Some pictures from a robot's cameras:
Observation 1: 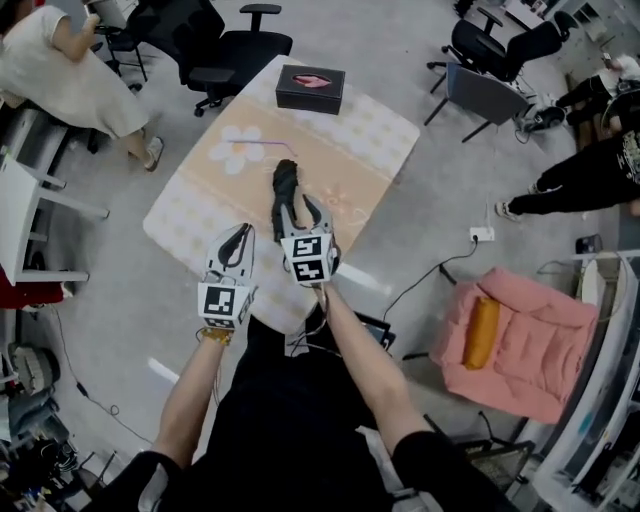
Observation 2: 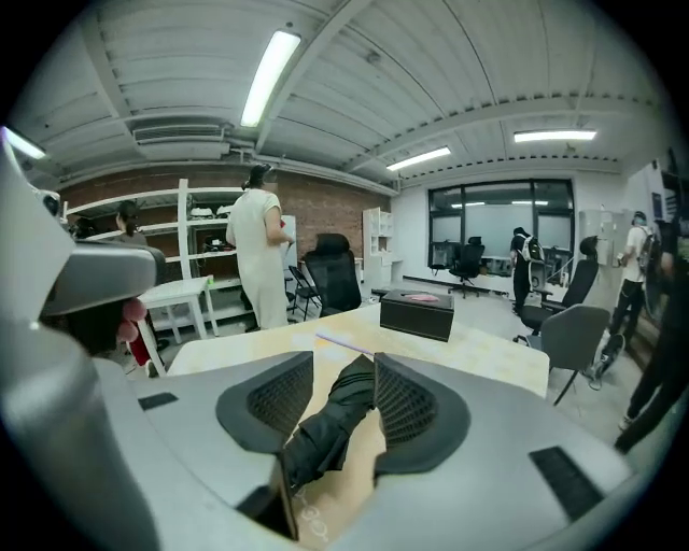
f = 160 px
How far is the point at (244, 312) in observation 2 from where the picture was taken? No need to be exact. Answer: 2.0 m.
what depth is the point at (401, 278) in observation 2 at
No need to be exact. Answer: 4.7 m.
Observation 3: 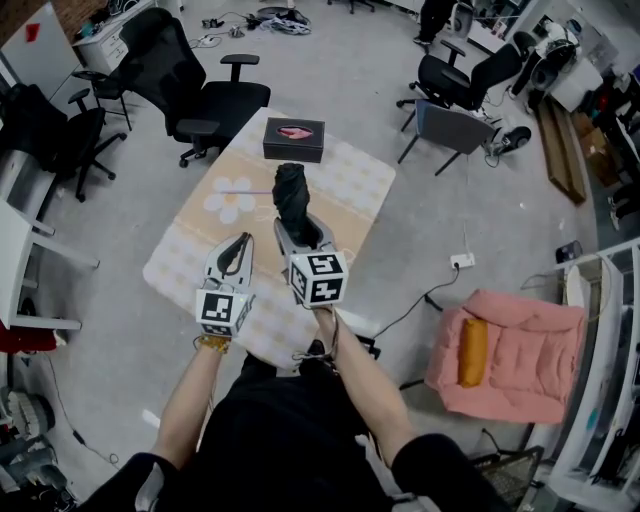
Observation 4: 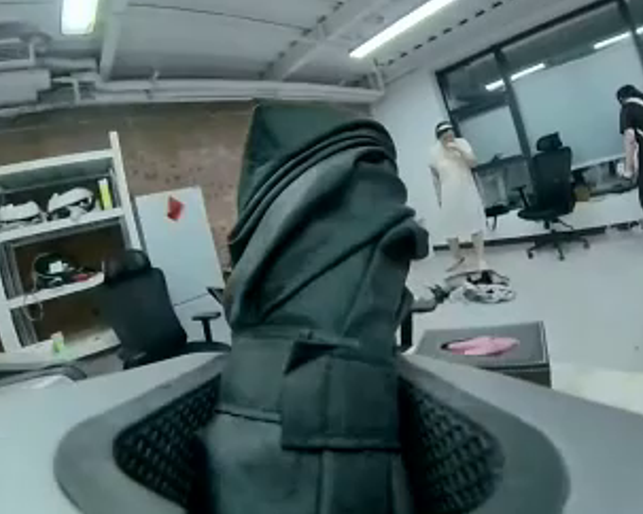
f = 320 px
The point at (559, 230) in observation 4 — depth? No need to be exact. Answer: 3.3 m.
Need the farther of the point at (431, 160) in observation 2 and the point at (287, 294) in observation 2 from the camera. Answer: The point at (431, 160) in observation 2.
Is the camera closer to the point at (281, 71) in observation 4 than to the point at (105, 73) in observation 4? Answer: No.
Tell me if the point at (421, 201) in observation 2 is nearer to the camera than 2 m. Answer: No.
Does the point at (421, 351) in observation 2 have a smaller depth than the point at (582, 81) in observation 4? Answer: Yes.
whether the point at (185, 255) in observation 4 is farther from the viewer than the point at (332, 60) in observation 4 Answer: No.
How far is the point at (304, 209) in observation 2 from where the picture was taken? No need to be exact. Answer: 3.2 m.
